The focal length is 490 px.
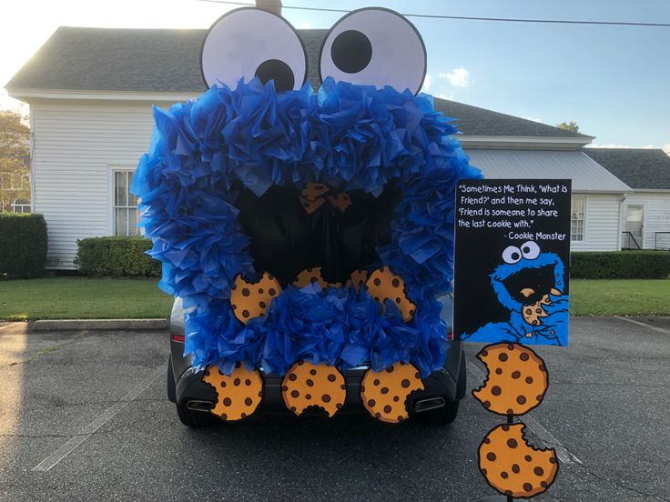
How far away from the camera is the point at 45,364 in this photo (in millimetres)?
5484

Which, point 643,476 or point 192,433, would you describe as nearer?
point 643,476

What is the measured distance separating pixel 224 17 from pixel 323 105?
1.08 meters

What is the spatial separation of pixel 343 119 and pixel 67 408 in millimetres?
3468

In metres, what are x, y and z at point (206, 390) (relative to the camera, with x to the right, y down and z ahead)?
(-0.79, 0.86, 3.03)

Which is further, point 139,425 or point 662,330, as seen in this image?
point 662,330

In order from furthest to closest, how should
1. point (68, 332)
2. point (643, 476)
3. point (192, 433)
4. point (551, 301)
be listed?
point (68, 332) → point (192, 433) → point (643, 476) → point (551, 301)

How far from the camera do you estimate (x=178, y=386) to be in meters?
3.15

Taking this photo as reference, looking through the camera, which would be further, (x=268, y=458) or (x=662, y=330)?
(x=662, y=330)

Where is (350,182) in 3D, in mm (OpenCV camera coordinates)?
(86, -394, 2832)

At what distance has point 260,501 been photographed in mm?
2754

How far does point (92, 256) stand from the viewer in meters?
12.2

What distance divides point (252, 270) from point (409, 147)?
124cm

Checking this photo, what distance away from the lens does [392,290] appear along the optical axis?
9.99 ft

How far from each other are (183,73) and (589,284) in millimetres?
12389

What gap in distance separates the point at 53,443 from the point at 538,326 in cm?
336

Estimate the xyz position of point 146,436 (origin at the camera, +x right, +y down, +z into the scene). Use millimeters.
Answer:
(-1396, 1369, 3650)

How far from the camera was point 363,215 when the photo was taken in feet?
11.7

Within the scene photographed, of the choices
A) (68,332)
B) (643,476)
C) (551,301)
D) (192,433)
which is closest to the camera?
(551,301)

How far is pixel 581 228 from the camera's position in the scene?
55.7ft

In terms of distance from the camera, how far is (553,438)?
369 cm

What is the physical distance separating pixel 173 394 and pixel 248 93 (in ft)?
7.51

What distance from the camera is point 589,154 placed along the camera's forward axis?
88.1 feet
